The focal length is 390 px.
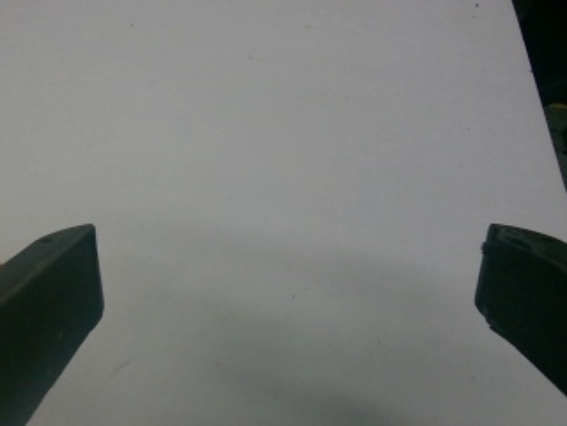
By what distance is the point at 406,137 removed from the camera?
7.87 inches

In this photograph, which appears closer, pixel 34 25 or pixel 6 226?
pixel 6 226

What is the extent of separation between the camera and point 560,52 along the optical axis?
0.987 metres

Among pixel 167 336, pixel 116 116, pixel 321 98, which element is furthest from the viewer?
pixel 321 98

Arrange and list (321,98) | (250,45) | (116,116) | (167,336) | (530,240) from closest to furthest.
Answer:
(530,240)
(167,336)
(116,116)
(321,98)
(250,45)

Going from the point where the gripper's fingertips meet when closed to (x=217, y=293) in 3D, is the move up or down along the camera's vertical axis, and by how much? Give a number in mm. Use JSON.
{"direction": "down", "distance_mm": 23}

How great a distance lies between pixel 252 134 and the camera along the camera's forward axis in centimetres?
19.1

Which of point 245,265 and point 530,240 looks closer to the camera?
point 530,240

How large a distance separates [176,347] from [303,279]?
0.171 feet

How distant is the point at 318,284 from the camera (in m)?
0.147

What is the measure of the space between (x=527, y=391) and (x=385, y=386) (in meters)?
0.047

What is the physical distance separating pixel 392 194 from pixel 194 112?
0.106 meters

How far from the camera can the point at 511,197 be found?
0.600 ft

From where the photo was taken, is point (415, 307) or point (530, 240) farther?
point (415, 307)

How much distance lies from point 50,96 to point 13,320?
17.8 cm

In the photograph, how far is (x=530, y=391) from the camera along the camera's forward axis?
0.436ft

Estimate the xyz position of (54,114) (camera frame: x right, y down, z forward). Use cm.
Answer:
(-11.8, -5.0, 18.7)

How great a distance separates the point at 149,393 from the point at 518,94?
242 millimetres

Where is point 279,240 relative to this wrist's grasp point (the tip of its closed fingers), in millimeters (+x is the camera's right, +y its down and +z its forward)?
(-1, 5, 44)

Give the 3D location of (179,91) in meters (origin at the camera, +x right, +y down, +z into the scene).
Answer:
(-0.057, -0.066, 0.205)

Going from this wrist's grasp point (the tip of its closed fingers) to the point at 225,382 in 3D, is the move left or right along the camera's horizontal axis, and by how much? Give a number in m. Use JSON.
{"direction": "left", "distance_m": 0.018}

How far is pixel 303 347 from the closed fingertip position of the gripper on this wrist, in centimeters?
4.5

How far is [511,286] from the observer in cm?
8.4

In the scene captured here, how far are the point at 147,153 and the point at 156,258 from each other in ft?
0.187

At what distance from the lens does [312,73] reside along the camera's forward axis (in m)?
0.225

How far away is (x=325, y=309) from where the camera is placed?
14.1 cm

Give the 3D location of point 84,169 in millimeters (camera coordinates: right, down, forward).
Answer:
(-91, -20, 168)
